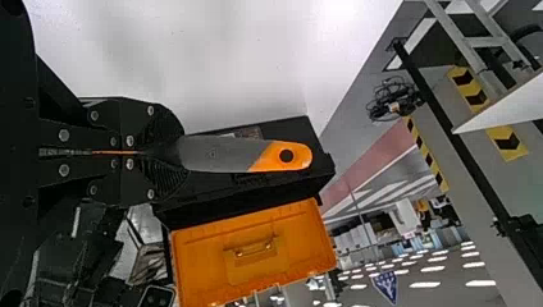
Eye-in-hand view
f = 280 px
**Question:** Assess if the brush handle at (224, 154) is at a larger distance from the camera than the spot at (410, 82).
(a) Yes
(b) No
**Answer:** b

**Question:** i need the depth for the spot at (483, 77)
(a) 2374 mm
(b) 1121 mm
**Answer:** b

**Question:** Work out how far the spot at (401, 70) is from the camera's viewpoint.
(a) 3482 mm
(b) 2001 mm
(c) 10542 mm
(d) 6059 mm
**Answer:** b

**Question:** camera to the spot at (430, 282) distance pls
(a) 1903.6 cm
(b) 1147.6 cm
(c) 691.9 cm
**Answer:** c

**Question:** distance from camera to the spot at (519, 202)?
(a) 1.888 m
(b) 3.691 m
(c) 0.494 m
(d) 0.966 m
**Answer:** a

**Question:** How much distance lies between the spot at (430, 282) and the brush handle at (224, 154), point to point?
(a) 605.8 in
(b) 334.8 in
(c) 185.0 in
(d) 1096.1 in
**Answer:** b

